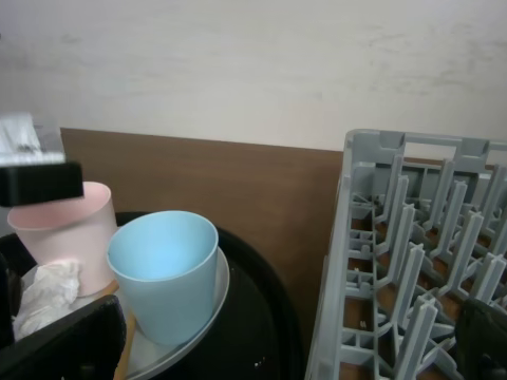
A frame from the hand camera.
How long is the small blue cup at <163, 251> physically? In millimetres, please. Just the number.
98
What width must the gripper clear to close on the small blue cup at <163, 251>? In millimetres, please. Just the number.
65
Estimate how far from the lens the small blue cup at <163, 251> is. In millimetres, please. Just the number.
278
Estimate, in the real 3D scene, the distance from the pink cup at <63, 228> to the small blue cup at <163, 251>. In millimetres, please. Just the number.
76
